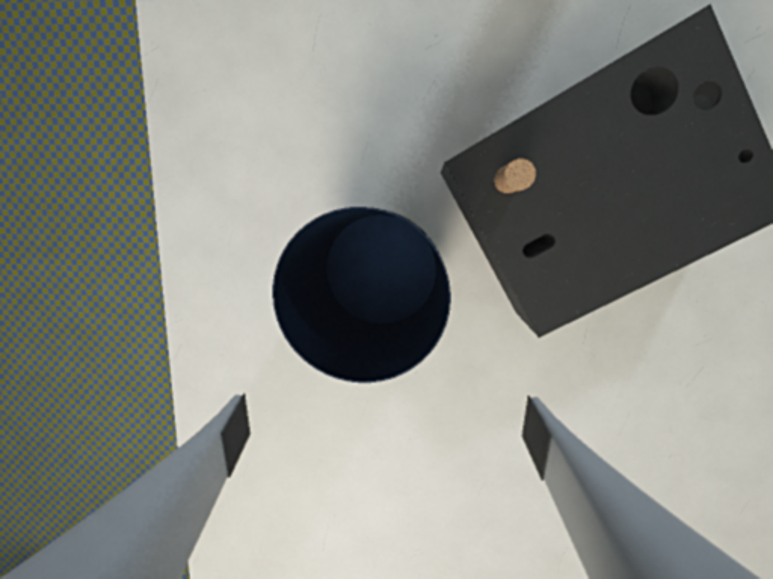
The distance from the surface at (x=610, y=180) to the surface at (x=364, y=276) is 8 in.
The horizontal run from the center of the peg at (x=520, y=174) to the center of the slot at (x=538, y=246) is 2 in.
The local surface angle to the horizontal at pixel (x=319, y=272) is 86°.
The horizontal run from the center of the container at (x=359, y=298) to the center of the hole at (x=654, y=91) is 9 in.
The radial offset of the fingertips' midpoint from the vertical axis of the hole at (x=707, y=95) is 9 in.
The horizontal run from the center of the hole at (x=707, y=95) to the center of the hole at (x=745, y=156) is 2 in.
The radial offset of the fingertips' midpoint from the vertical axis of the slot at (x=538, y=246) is 4 in.
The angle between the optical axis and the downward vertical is 12°.
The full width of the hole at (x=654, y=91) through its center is 1 in.
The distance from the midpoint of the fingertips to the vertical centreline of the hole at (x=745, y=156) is 10 in.
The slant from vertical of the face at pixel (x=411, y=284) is 90°.
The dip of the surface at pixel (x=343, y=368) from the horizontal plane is 90°.
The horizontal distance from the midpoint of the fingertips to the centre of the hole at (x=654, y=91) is 9 in.
